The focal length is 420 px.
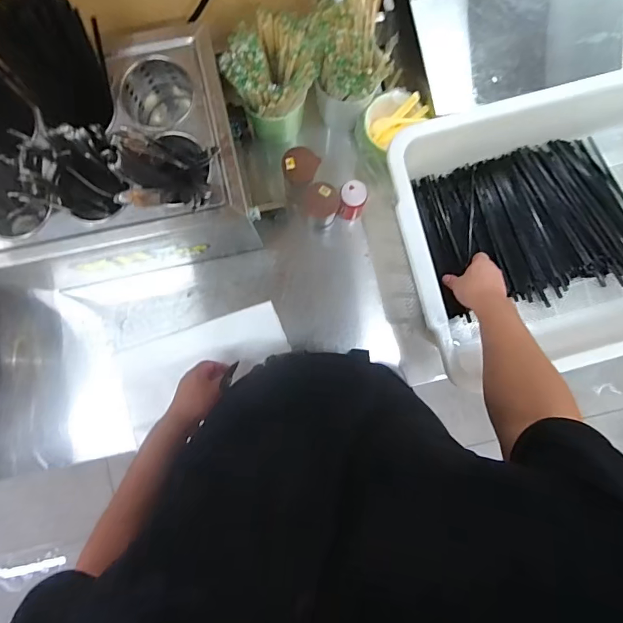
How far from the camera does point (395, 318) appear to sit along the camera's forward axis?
0.838 metres

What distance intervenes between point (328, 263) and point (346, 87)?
1.002 feet

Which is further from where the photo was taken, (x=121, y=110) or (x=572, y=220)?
(x=572, y=220)

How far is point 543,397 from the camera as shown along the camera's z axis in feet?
1.567

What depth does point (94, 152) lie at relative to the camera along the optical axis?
53.1cm

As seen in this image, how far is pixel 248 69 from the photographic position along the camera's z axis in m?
0.602

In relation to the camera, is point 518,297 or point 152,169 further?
point 518,297

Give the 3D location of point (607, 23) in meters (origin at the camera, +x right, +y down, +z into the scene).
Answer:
(0.506, -0.491, 0.719)

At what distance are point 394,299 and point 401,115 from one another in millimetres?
337

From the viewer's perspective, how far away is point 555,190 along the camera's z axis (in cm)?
78.5

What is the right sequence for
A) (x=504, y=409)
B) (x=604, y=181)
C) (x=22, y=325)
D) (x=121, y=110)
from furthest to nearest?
(x=22, y=325) > (x=604, y=181) > (x=121, y=110) > (x=504, y=409)

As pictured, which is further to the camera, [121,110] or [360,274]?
[360,274]

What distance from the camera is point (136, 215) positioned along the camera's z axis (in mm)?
595

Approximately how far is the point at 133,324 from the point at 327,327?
0.364 metres

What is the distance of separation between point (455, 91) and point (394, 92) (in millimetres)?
103

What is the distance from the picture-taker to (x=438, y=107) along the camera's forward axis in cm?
71.7

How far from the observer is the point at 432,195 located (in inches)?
30.74

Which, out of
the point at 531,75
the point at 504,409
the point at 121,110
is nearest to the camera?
the point at 504,409

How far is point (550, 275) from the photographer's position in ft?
2.568

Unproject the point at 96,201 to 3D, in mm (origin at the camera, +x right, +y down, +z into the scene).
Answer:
(-321, -164, 634)

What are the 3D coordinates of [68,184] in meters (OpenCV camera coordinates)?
(-0.340, -0.178, 0.594)

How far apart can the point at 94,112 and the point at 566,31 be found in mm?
779

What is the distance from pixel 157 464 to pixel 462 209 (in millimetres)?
650
